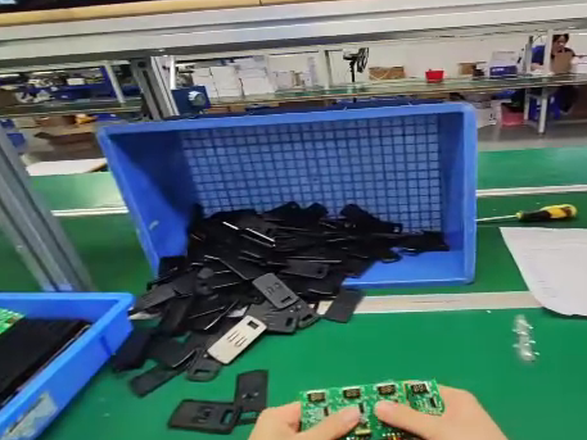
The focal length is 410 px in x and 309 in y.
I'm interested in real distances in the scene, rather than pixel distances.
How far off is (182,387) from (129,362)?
0.313ft

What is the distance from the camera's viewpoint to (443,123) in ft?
1.984

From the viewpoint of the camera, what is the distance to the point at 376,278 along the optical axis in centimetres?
62.2

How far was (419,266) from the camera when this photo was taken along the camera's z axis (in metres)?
0.647

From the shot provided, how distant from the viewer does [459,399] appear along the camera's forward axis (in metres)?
0.365

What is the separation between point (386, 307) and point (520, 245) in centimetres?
28.6

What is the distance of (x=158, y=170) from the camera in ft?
2.136

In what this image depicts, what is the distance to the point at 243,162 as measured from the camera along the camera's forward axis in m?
0.720

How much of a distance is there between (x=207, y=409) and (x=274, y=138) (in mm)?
489

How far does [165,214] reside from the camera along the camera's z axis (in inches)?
26.41

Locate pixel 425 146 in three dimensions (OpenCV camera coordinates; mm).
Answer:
(220, -162, 640)

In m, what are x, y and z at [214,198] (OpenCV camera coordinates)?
(-0.139, -0.054, 0.770)

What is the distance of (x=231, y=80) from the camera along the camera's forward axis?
372.5 cm

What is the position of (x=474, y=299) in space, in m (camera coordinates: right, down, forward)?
(0.257, 0.150, 0.565)

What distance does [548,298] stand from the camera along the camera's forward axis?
52.0cm
